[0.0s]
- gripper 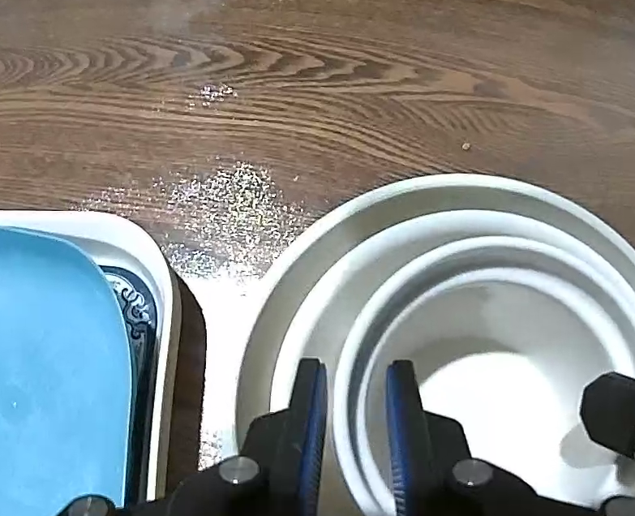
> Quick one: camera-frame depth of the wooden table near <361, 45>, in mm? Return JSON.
{"value_mm": 234}
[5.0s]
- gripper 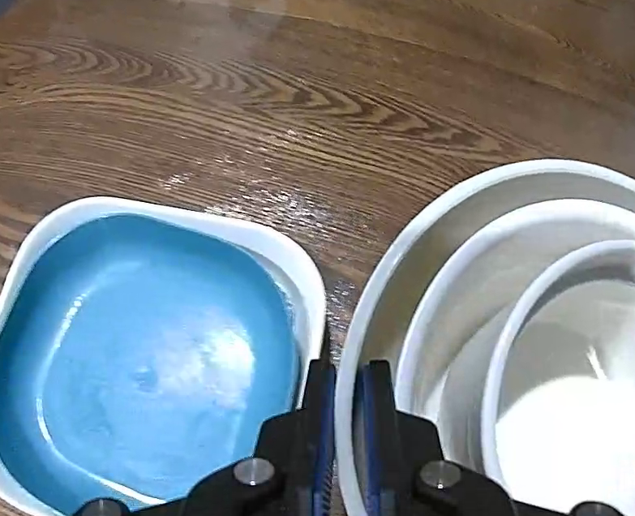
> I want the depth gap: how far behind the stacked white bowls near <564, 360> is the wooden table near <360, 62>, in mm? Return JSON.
{"value_mm": 168}
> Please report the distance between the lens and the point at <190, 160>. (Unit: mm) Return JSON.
{"value_mm": 247}
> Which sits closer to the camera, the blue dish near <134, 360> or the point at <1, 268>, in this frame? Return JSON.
{"value": "blue dish near <134, 360>"}
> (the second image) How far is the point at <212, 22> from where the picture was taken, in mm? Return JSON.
{"value_mm": 306}
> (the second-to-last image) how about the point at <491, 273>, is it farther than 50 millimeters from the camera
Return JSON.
{"value": true}
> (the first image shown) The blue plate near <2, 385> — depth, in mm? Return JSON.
{"value_mm": 156}
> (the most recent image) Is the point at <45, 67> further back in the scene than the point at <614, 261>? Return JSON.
{"value": true}
